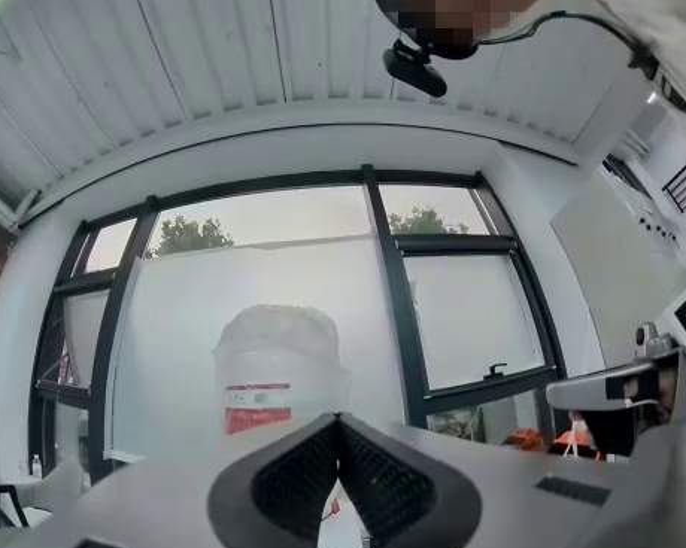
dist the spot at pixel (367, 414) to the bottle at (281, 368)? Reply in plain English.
The spot at pixel (367, 414) and the bottle at (281, 368) are 69.0 cm apart.

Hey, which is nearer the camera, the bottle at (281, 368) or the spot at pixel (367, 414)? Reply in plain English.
Between the bottle at (281, 368) and the spot at pixel (367, 414), the one closer to the camera is the bottle at (281, 368).

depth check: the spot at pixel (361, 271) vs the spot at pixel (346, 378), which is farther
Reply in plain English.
Of the spot at pixel (361, 271) and the spot at pixel (346, 378), the camera is farther from the spot at pixel (361, 271).

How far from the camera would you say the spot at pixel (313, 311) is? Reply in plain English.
The distance from the camera to the spot at pixel (313, 311) is 46.0 cm.

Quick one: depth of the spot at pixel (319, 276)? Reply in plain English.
The spot at pixel (319, 276) is at a depth of 118.4 cm.

